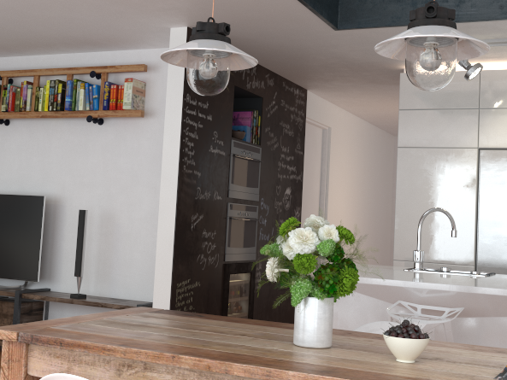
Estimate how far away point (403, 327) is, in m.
2.33
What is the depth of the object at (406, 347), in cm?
237.0
